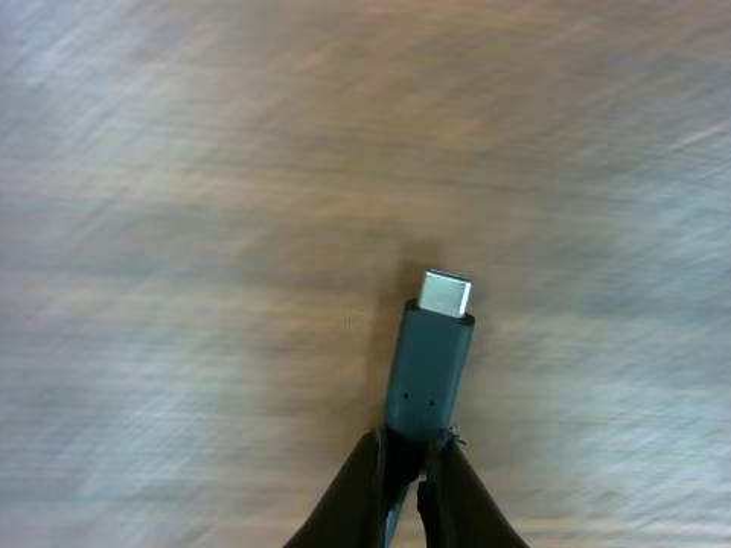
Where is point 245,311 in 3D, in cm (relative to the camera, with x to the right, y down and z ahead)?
(-2.0, 0.6, 8.8)

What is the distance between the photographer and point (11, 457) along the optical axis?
96 millimetres

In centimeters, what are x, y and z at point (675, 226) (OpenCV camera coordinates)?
(5.6, -0.9, 8.4)

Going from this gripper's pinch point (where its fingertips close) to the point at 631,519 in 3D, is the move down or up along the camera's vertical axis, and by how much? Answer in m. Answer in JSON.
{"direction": "down", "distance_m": 0.020}

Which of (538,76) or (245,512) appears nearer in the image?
(538,76)

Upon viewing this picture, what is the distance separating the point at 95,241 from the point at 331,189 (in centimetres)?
3.9

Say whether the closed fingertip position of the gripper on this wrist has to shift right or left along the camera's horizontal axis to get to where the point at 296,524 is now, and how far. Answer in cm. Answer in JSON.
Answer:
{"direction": "left", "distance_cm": 2.2}

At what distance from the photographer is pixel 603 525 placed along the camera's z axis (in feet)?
0.340

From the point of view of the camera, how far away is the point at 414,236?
84 millimetres

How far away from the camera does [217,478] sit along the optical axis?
98mm

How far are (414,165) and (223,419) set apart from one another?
5.8cm

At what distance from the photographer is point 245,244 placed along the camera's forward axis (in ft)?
0.277

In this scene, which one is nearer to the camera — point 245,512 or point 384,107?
point 384,107

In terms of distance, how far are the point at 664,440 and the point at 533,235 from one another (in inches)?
2.15

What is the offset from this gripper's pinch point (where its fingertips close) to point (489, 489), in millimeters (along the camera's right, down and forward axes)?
(18, 10, 5)

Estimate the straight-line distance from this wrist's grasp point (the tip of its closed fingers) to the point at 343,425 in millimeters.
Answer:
13

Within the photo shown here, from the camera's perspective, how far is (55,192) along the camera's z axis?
8.2 cm

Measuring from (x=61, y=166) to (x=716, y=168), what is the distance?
10.9cm

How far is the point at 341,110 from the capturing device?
7.8cm

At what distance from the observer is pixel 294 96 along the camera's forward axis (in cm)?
7.7

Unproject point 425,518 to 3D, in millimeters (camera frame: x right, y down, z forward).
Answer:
(11, 44, 87)

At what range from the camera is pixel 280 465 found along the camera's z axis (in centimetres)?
9.7

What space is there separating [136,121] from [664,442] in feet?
0.378

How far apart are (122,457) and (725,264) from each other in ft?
0.389
